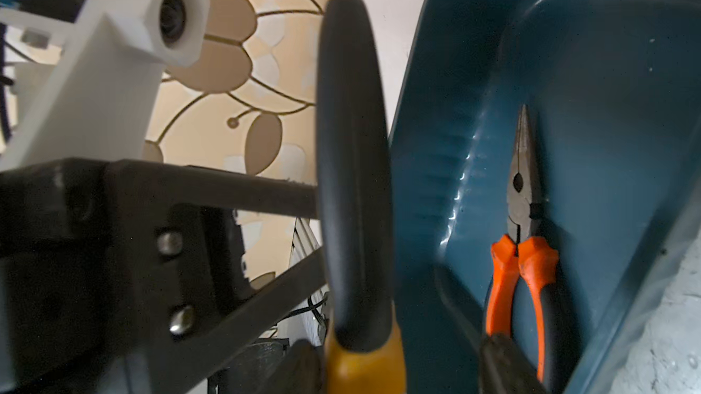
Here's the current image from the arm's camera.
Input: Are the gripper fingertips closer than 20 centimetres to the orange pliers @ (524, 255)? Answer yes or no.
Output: yes
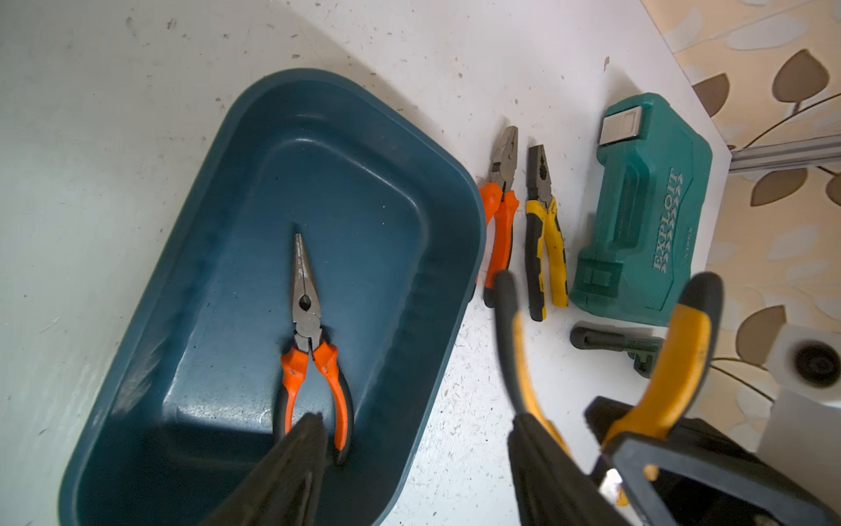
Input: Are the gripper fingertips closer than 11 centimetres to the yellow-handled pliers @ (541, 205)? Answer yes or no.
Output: no
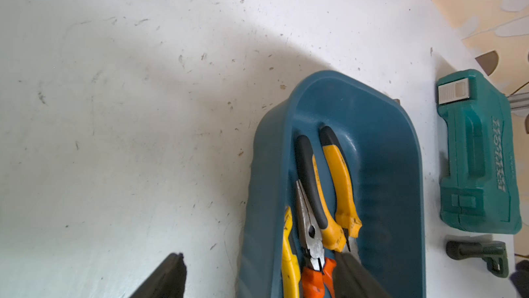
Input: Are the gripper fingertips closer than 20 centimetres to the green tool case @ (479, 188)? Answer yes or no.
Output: no
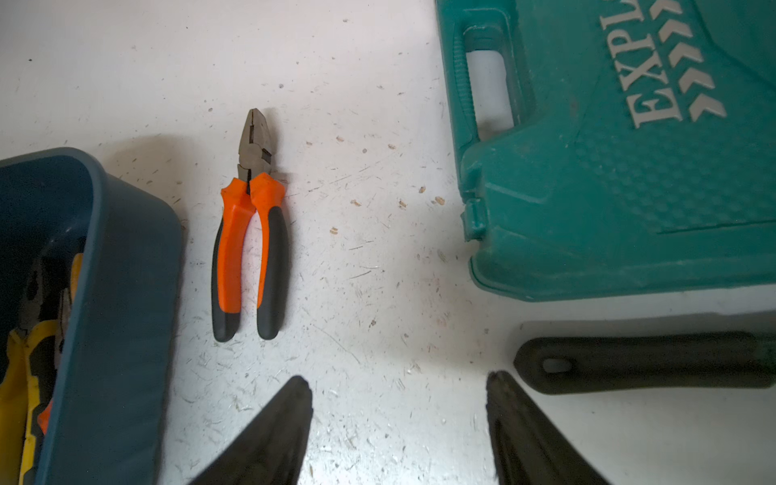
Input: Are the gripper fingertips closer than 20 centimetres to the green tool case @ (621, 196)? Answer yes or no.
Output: yes
